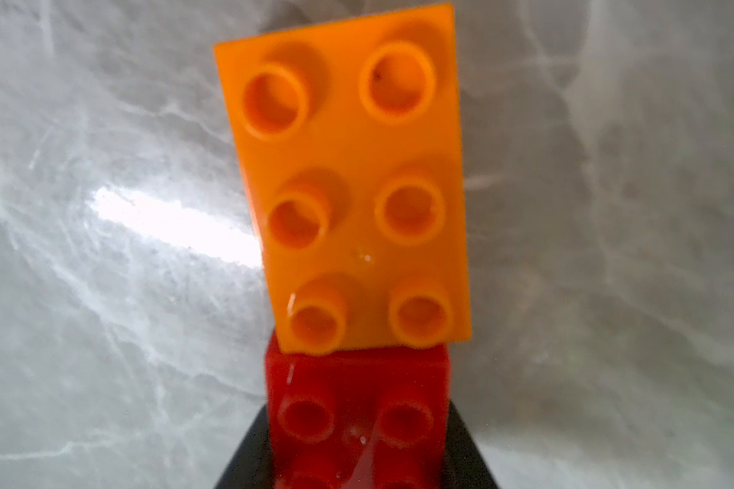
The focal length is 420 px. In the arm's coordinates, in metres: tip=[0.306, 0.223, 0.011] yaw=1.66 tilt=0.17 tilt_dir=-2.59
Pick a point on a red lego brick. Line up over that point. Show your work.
Red lego brick: at (357, 439)
Going straight down, the gripper lands at: (346, 428)
Offset right in the image: about 0.002 m
Offset up in the image: about 0.015 m, ignoring height (the point only appears below the landing spot because of the viewpoint)
Image right, in the arm's axes = (cos(yaw), sin(yaw)) = (cos(1.66), sin(1.66)) = (-0.089, 0.996)
Image up, in the arm's axes = (-sin(yaw), cos(yaw)) = (-0.996, -0.089)
Move = offset right * image right + offset up * image up = 0.002 * (-0.089, 0.996) + 0.015 * (-0.996, -0.089) = (-0.015, 0.001) m
Goal = tip + move = (0.306, 0.223) + (-0.015, 0.001) = (0.291, 0.224) m
Distance to move = sqrt((-0.015)^2 + 0.001^2) = 0.015 m
Lined up before the move (within 0.02 m)? 0.015 < 0.02, so yes
